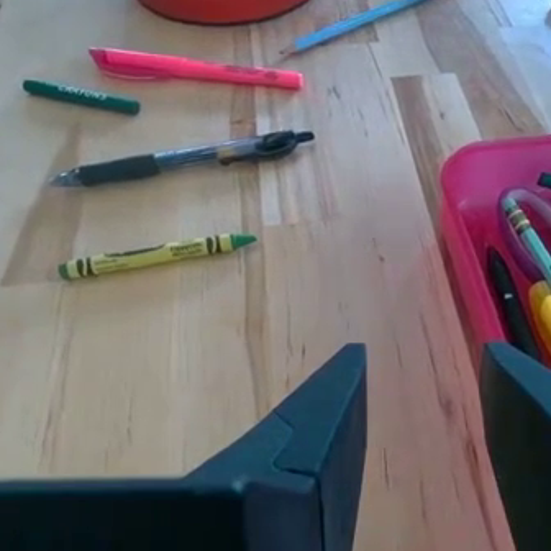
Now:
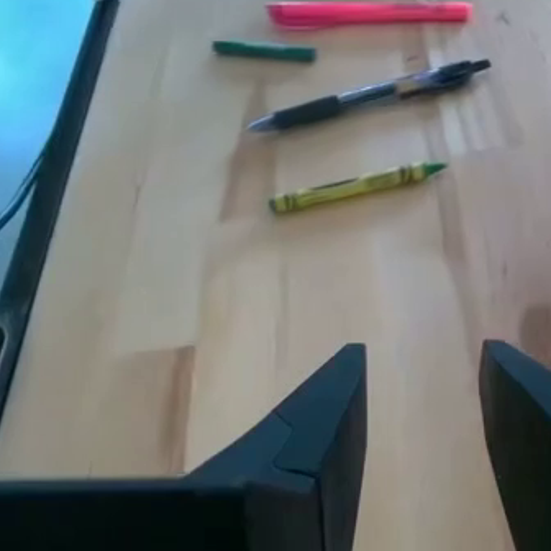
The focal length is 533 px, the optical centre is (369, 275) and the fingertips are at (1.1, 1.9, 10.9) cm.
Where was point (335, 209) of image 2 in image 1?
[134, 278]
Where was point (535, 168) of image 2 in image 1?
[345, 246]
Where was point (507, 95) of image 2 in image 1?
[327, 170]
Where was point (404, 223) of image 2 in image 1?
[206, 297]
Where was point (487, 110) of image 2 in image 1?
[307, 183]
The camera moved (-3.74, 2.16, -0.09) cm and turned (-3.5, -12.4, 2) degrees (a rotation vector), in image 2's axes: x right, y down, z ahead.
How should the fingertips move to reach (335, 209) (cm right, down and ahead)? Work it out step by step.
In image 1: (134, 278)
Lens distortion: small
Without the rotation = (134, 278) rotated by (3.5, 12.4, -2) degrees = (261, 252)
Parallax in x = 261 − 335 = -74 px
Pixels from centre = 261 − 369 = -108 px
Depth = (focal length × move right − pixels from centre × move ahead) / parallax = (533 × (-3.74) − (-108) × (-0.09)) / (-74) = (-1993.42 − 9.72) / (-74) = -2003.14 / (-74) = 27.1 cm
Right of the camera = (x − centre x) × depth / focal length = (335 − 369) × 27.1 / 533 = -1.7 cm
Down from the camera = (y − centre y) × depth / focal length = (209 − 275) × 27.1 / 533 = -3.4 cm
Offset = (right, down, depth) − fingertips = (-1.7, -3.4, 27.1) − (1.1, 1.9, 10.9) = (-2.8, -5.3, 16.2) cm
Is that point where the fingertips would close? no
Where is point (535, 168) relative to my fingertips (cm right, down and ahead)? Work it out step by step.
In image 1: (345, 246)
Lens distortion: small
Without the rotation = (345, 246) rotated by (3.5, 12.4, -2) degrees = (460, 211)
Parallax in x = 460 − 535 = -75 px
Pixels from centre = 460 − 369 = 91 px
Depth = (focal length × move right − pixels from centre × move ahead) / parallax = (533 × (-3.74) − 91 × (-0.09)) / (-75) = (-1993.42 − (-8.19)) / (-75) = -1985.23 / (-75) = 26.5 cm
Right of the camera = (x − centre x) × depth / focal length = (535 − 369) × 26.5 / 533 = 8.3 cm
Down from the camera = (y − centre y) × depth / focal length = (168 − 275) × 26.5 / 533 = -5.3 cm
Offset = (right, down, depth) − fingertips = (8.3, -5.3, 26.5) − (1.1, 1.9, 10.9) = (7.2, -7.2, 15.6) cm
Is that point where the fingertips would close? no
